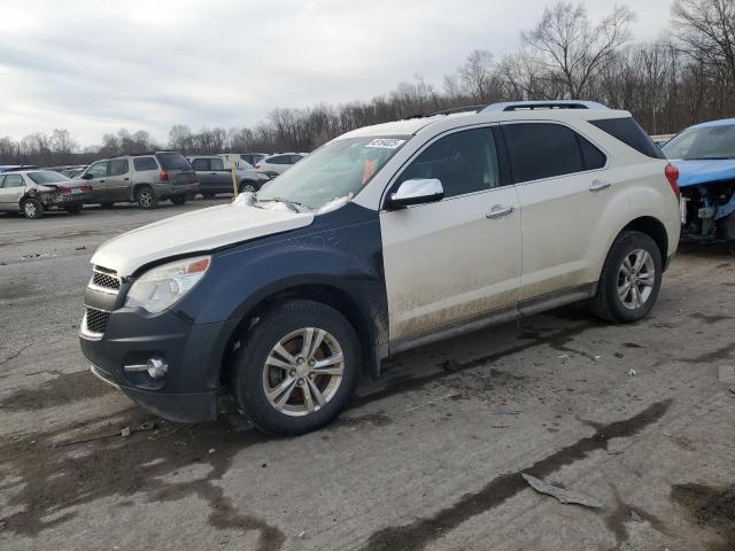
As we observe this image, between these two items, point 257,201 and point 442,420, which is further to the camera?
point 257,201

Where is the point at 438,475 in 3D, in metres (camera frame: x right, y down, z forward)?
(0.37, 1.05, 3.14)

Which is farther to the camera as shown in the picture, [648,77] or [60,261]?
[648,77]

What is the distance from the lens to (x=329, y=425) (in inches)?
148

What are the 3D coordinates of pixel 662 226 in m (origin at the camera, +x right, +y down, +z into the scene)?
(2.67, -0.44, 5.45)

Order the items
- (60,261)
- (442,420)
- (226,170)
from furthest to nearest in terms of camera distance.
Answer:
(226,170), (60,261), (442,420)

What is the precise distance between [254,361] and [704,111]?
50.8 metres

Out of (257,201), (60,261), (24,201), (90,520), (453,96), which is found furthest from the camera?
(453,96)

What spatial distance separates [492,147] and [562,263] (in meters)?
1.10

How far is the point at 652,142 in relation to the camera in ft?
17.9

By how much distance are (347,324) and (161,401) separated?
1.16 m

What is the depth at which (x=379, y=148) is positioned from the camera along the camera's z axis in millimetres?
4258

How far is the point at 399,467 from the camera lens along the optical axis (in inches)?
128

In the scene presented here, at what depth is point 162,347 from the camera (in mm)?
3236

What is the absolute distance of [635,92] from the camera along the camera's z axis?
53594mm

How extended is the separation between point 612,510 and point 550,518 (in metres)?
0.30

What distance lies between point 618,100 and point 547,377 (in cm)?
5714

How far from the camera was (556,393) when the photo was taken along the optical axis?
408 centimetres

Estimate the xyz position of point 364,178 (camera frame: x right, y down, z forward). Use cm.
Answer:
(-2, -65, 402)

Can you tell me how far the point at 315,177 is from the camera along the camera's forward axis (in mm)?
4547

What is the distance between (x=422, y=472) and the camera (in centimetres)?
319

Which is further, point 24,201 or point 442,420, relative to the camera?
point 24,201

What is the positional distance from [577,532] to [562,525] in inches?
2.7
